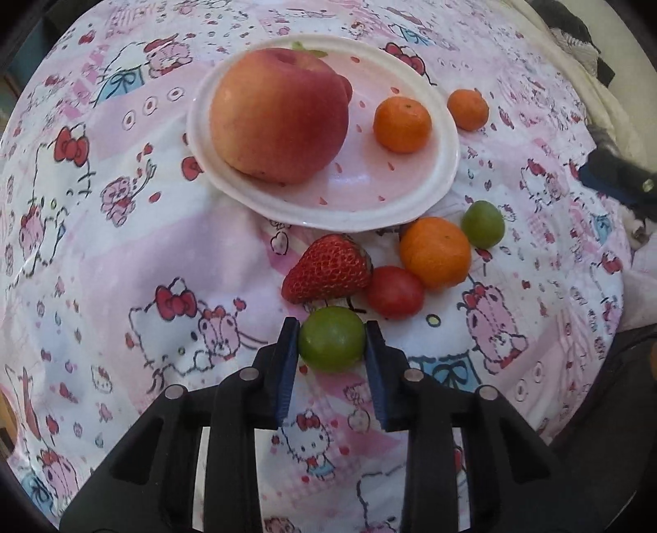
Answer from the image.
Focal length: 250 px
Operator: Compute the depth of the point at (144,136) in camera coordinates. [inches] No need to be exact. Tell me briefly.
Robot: The camera is separated from the point at (144,136) by 5 inches.
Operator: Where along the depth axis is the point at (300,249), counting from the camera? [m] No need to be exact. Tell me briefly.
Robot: Along the camera's viewing axis, the point at (300,249) is 0.14 metres out.
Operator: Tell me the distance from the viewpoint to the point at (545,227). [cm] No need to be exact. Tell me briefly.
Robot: Relative to the camera, the point at (545,227) sits at a depth of 17 centimetres.
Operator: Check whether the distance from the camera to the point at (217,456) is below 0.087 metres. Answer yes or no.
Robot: yes
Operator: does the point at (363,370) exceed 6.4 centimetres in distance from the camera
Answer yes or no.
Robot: yes
